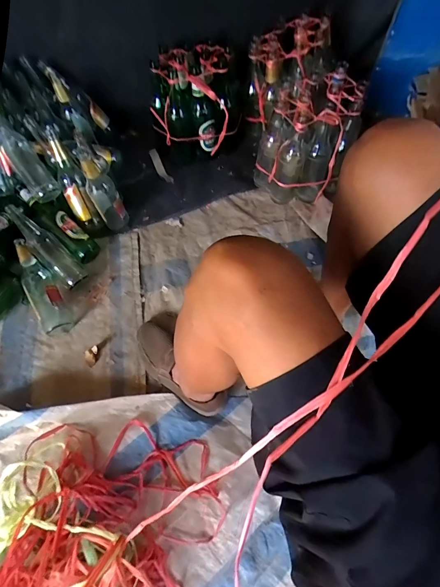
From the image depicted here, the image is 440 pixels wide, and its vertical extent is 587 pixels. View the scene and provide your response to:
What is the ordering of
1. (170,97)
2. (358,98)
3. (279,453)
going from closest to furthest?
(279,453) < (358,98) < (170,97)

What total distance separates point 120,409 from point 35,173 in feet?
2.25

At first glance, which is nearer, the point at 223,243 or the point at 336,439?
the point at 336,439

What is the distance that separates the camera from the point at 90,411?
73.0 centimetres

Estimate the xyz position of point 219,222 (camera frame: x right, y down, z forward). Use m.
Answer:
(-0.002, -0.215, 0.987)

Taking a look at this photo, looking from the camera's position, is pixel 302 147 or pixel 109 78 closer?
pixel 302 147

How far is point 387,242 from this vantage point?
40.9 centimetres

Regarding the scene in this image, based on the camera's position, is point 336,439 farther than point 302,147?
No

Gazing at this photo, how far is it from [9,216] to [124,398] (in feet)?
1.95

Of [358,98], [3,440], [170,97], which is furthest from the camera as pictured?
[170,97]

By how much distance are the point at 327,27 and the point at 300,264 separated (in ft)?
3.33

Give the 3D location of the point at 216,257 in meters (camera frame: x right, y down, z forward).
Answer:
(-0.003, -0.034, 0.313)

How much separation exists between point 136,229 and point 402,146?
2.625ft

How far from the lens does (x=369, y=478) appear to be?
0.25 meters

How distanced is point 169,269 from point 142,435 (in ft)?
1.42

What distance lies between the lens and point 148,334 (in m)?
0.80

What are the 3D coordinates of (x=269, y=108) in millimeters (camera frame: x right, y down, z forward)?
(151, -566, 1002)

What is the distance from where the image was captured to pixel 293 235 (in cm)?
94.5

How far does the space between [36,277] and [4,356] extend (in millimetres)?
217

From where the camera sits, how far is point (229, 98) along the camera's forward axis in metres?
1.06

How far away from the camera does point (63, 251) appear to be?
912 mm

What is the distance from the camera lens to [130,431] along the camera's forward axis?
731mm

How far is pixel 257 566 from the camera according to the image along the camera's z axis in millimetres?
608
